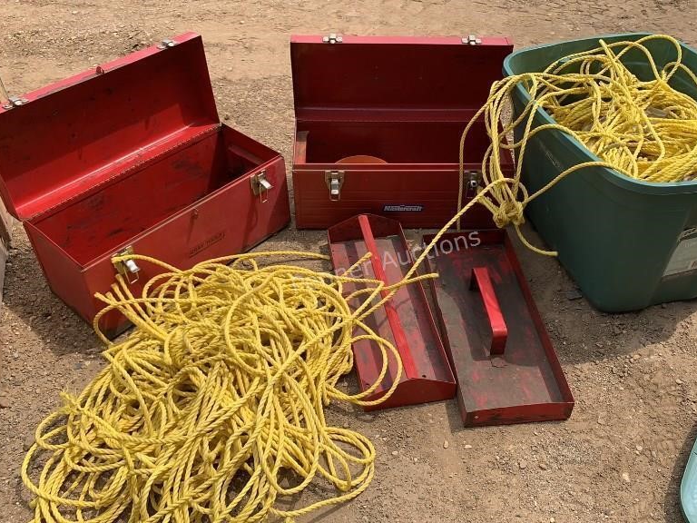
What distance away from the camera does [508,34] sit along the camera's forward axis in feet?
17.7

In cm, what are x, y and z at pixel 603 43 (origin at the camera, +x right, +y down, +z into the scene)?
(134, -115, 320)

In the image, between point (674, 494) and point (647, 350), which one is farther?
point (647, 350)

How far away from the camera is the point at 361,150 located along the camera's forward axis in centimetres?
391

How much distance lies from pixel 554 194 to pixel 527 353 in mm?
846

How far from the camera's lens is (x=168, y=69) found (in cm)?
340

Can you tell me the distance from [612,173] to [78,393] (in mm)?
2489

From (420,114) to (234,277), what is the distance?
63.5 inches

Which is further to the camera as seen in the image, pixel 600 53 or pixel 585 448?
pixel 600 53

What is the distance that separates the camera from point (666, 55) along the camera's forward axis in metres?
3.35

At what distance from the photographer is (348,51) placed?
350cm

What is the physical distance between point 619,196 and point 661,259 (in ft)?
1.37

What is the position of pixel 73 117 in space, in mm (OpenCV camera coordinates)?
(-1364, -715, 3185)

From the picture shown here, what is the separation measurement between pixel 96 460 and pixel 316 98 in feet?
7.42

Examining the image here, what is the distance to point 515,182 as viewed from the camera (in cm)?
288

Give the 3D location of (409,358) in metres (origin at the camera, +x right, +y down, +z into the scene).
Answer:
(0.27, 0.43, 2.73)

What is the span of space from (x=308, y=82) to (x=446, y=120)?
856 mm

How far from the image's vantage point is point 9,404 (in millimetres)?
2794

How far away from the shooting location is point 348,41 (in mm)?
3450

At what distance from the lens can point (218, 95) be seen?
4.74m

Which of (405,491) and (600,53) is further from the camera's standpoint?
(600,53)
